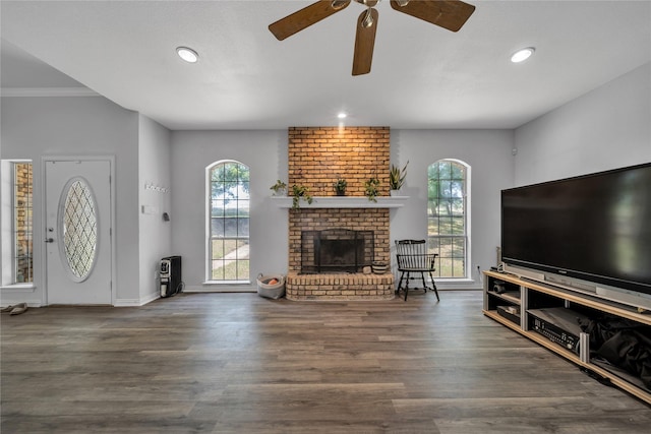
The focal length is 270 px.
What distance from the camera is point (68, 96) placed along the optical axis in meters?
3.58

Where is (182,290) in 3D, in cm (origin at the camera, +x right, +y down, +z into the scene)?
(-224, 115, 425)

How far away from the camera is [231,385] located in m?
1.84

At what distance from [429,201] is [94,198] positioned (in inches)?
191

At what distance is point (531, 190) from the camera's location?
2.70 metres

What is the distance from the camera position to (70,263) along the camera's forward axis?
3.62 metres

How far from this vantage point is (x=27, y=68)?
304 centimetres

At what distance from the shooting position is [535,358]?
2.20 m

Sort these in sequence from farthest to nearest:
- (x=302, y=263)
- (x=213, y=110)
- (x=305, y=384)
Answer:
1. (x=302, y=263)
2. (x=213, y=110)
3. (x=305, y=384)

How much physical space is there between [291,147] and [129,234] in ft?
8.31

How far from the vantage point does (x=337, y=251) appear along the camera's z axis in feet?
13.9

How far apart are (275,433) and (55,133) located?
15.0 feet

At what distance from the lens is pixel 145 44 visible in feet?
6.99

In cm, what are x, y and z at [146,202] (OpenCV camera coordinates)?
(-248, -20, 376)

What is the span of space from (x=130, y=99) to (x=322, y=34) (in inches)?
99.6

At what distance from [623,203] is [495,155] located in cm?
265

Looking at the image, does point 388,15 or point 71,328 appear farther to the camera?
point 71,328

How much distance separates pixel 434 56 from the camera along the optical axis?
2.33 m

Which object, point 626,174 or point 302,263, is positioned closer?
point 626,174

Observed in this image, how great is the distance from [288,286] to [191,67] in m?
2.86

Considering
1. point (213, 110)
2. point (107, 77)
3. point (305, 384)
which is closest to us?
point (305, 384)

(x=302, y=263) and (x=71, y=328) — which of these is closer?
(x=71, y=328)

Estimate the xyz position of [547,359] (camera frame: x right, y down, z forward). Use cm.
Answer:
(179, 115, 218)
